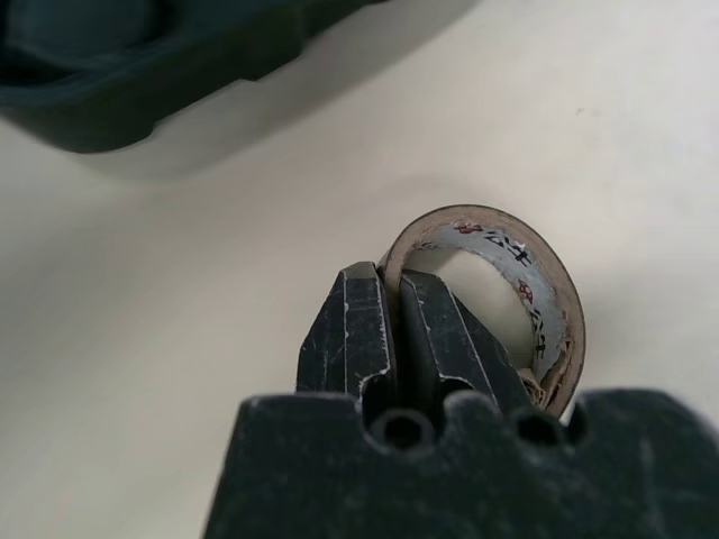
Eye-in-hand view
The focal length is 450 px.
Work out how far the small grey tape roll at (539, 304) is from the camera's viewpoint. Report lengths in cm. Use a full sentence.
The small grey tape roll at (539, 304) appears at a camera distance of 10.5 cm.
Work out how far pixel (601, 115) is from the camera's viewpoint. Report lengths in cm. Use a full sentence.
Measured from the camera, pixel (601, 115) is 11.4 cm away.
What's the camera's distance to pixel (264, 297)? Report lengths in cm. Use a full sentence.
From the viewpoint of this photo, pixel (264, 297) is 9.9 cm away.
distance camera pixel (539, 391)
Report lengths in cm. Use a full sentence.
Looking through the camera, pixel (539, 391) is about 9.7 cm away.
